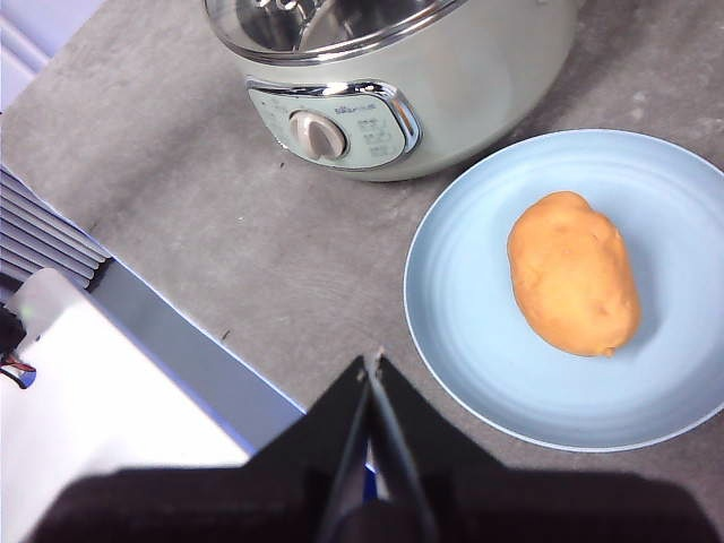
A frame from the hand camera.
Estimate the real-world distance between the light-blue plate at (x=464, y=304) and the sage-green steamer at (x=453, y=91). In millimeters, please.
Best guess: 133 millimeters.
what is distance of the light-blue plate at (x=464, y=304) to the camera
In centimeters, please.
33.2 centimeters from the camera.
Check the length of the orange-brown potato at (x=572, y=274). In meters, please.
Estimated 0.092 meters.
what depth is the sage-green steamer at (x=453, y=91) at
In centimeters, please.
Looks like 30.5 centimeters.
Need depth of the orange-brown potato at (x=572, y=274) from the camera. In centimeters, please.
The depth is 25.8 centimeters.
